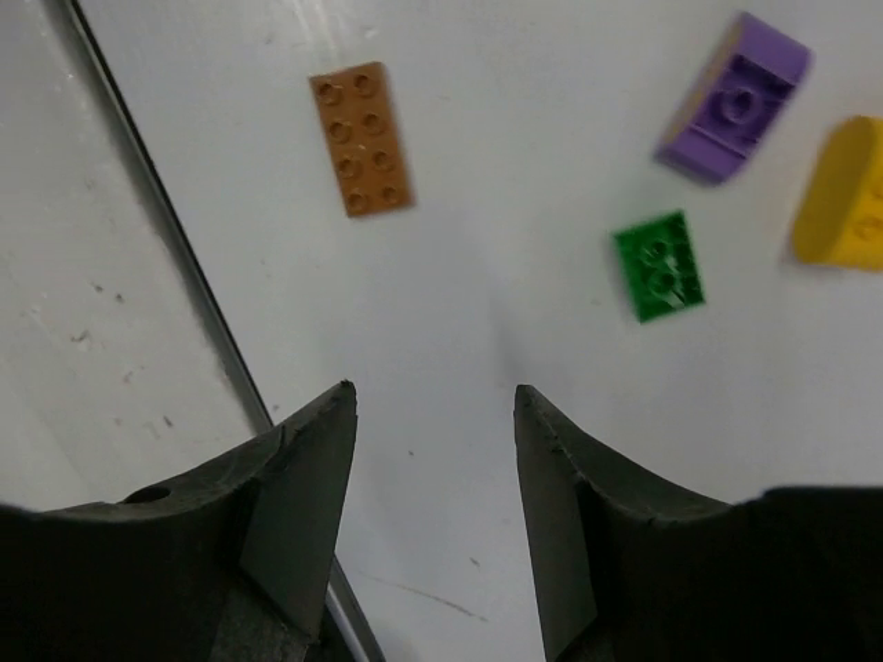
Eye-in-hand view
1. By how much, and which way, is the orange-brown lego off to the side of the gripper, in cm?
left: 4.0 centimetres
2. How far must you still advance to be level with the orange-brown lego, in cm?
approximately 14.8 centimetres
